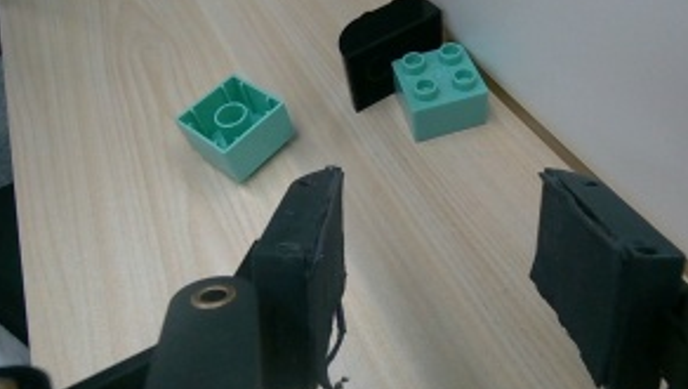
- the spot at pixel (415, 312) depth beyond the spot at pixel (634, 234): 9.9cm
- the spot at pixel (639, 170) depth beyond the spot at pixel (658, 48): 3.2cm
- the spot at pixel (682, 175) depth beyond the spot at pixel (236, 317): 7.1cm
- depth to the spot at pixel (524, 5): 16.1cm
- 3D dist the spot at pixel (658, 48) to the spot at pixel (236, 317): 12.0cm
